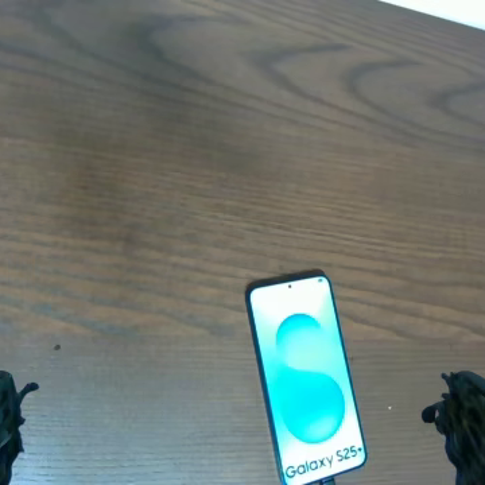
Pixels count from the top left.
[request] What does the arm have to do, in the gripper's frame, to bring its fingertips to the phone at (x=314, y=423) (cm)?
[reply] 6.9 cm right / 20.7 cm down / 17.5 cm forward
